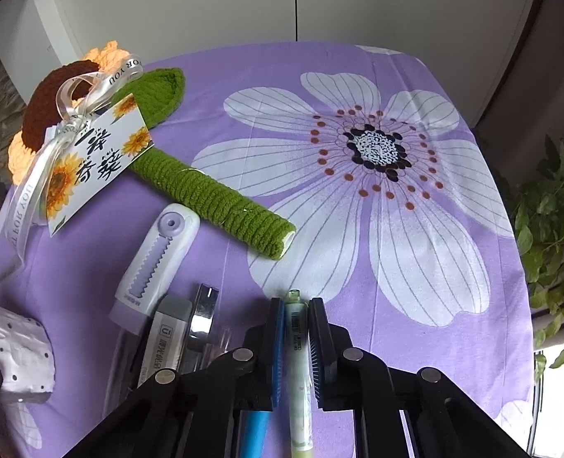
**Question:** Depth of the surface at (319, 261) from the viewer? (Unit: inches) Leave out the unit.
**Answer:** 5.3

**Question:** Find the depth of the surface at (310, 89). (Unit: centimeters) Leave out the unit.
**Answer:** 20.8

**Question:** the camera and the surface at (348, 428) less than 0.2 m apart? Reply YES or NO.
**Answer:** YES

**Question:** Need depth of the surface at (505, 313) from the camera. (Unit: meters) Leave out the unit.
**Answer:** 0.108

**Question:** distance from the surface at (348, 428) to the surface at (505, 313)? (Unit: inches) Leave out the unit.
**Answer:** 4.7

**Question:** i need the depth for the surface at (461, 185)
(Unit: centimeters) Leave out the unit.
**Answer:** 15.4

